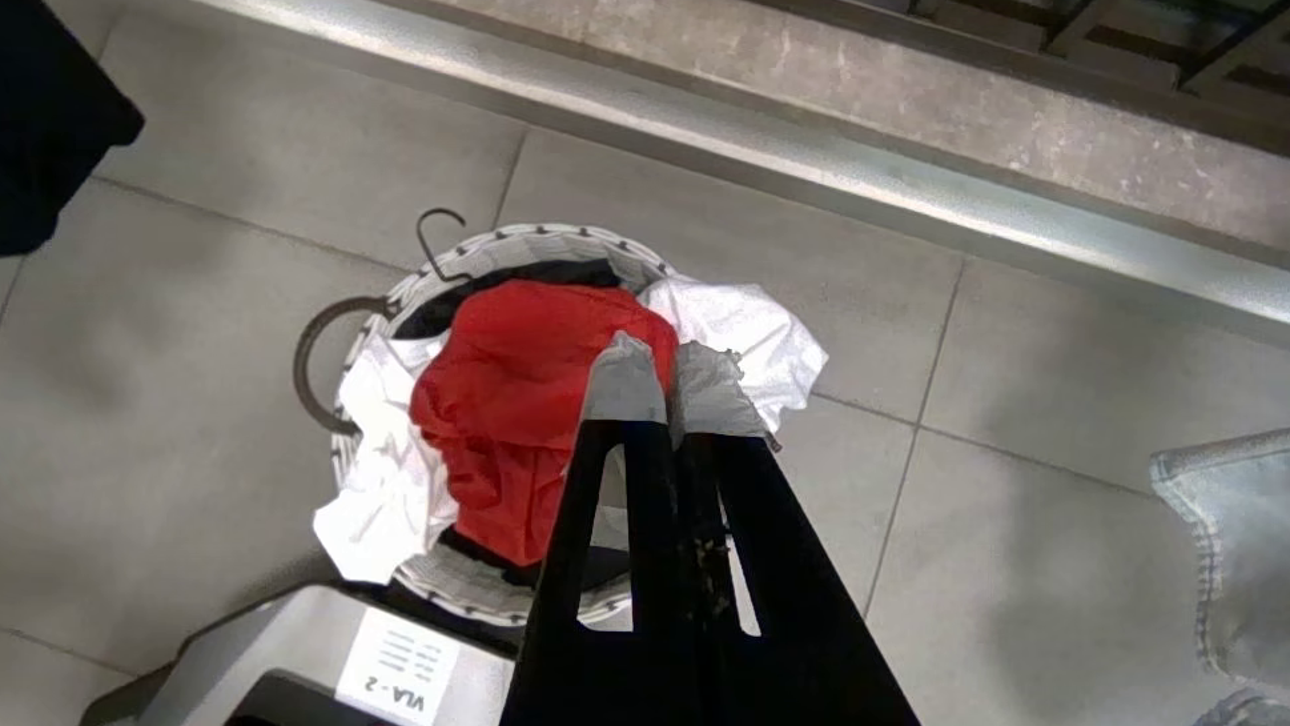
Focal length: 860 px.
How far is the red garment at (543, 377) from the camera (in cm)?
72.7
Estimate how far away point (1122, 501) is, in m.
1.081
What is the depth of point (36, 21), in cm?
55.1
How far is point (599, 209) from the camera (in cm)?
112.5
